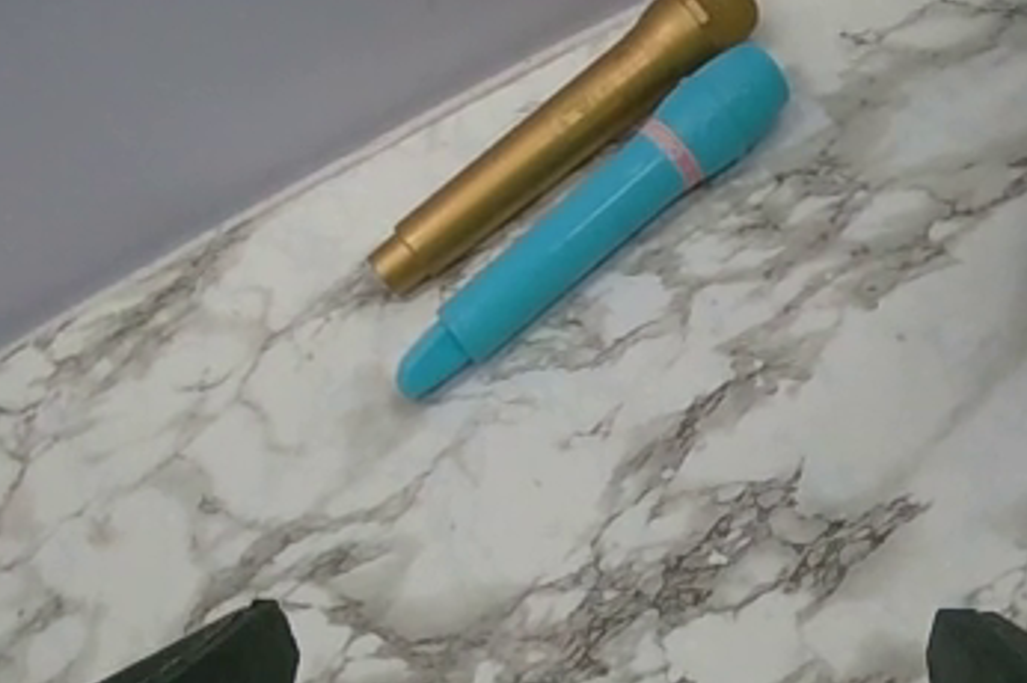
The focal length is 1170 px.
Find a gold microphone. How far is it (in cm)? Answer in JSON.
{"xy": [701, 13], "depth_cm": 56.5}
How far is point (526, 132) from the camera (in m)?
0.575
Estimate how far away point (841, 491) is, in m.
0.502
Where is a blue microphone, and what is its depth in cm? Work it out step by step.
Location: (728, 102)
Endpoints: (398, 370), (778, 66)
Size in the image = √((778 - 398)² + (370 - 66)²) = 487 px
True size ≈ 23.2 cm
Distance from the camera = focal length · true size / size in the image = 1170 · 23.2 / 487 = 55.7 cm
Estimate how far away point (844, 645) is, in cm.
47.6
